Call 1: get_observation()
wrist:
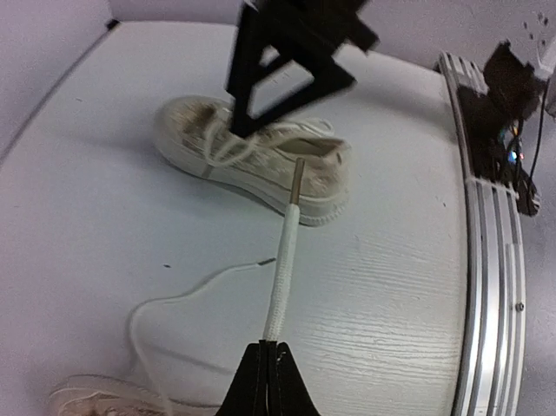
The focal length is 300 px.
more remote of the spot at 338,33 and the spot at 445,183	spot at 445,183
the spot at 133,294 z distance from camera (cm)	29.0
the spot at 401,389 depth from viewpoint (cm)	24.5
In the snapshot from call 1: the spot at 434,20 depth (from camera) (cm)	41.9
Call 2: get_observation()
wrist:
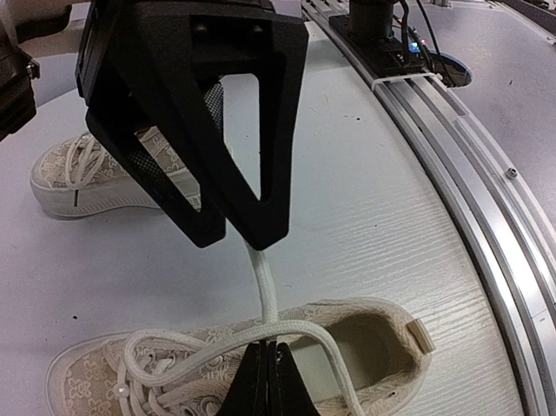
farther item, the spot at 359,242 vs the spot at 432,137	spot at 432,137
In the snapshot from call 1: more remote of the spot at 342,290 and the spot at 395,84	spot at 395,84
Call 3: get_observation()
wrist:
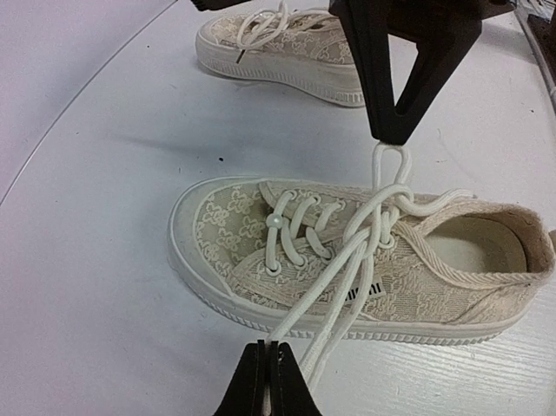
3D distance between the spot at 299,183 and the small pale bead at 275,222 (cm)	3.5
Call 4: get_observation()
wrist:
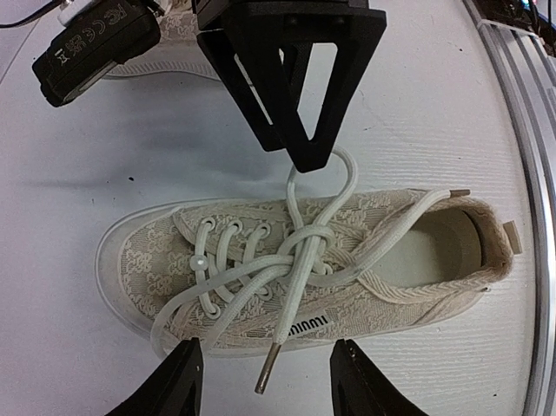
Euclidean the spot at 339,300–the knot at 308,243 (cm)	2.8
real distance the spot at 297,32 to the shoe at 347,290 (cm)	10.5
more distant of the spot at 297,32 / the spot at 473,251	spot at 473,251
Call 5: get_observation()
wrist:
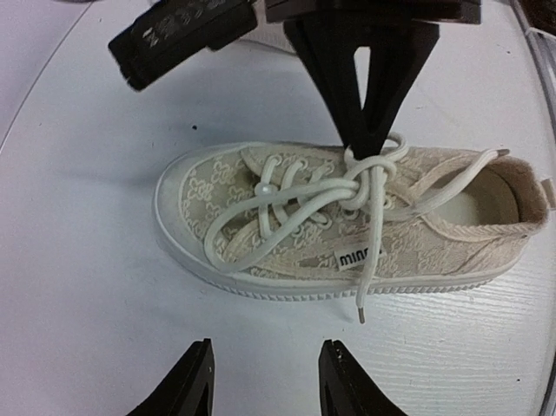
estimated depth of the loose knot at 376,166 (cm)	12.5
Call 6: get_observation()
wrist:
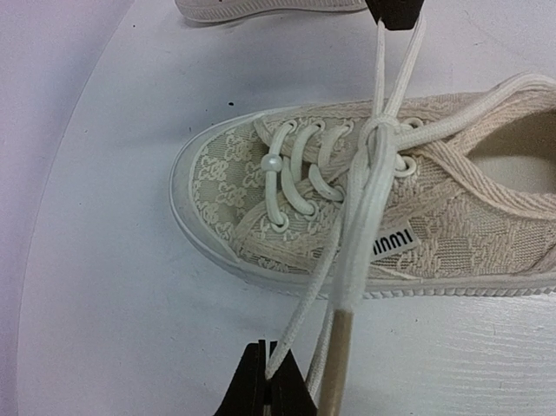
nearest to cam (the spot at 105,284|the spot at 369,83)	spot at 369,83
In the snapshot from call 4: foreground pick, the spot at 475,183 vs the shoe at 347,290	shoe at 347,290
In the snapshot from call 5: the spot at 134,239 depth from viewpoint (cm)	22.8
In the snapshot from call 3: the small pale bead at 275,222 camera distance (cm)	16.2
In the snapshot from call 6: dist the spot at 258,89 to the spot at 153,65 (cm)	18.4
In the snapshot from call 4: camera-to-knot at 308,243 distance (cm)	11.7
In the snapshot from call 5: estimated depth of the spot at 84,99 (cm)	30.5
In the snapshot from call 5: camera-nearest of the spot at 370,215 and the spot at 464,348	spot at 370,215
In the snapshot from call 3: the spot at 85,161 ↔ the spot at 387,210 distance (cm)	35.4
